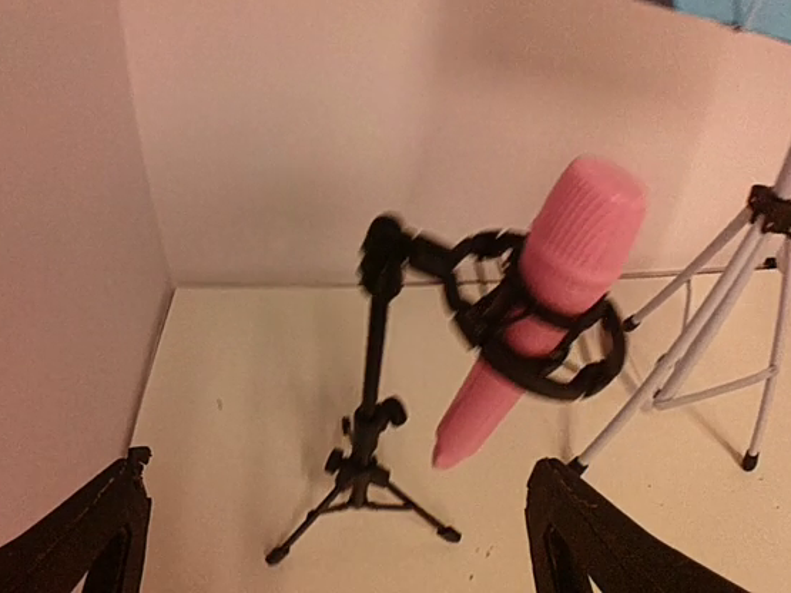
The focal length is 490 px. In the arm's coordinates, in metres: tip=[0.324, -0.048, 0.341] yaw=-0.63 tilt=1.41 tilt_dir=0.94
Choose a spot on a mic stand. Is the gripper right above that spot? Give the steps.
Mic stand: at (372, 378)
Spot straight below the gripper: below the image
Offset right in the image ≈ 0.023 m
Offset up in the image ≈ 0.139 m
Image right, in the arm's axes = (cos(yaw), sin(yaw)) = (cos(-0.63), sin(-0.63)) = (0.808, -0.589)
Image up, in the arm's axes = (-sin(yaw), cos(yaw)) = (0.589, 0.808)
Move = offset right × image right + offset up × image up = 0.023 × (0.808, -0.589) + 0.139 × (0.589, 0.808) = (0.100, 0.099) m
Target = tip + move = (0.324, -0.048) + (0.100, 0.099) = (0.424, 0.051) m
Distance to move = √(0.100² + 0.099²) = 0.141 m
Lined up (within 0.02 m)? 0.141 ≥ 0.02, so no
